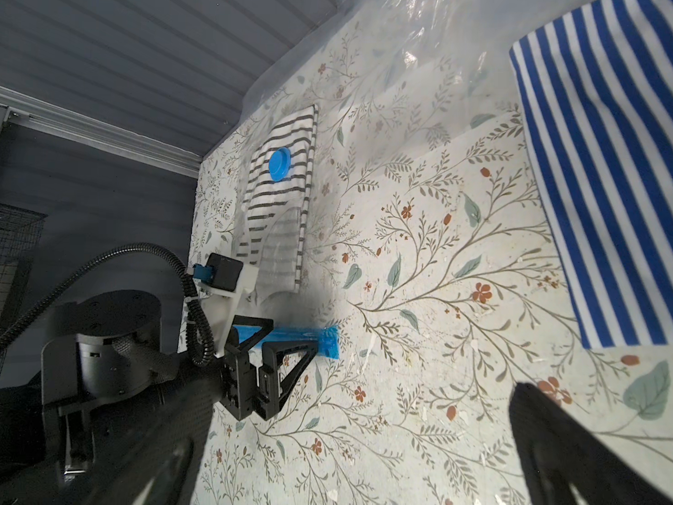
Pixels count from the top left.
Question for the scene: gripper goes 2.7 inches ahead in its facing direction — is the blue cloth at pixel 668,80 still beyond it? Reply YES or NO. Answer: YES
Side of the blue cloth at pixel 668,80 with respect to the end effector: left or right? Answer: right
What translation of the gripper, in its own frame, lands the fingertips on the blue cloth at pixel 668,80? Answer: 5.8 inches to the right / 3.1 inches up / 4.0 inches forward
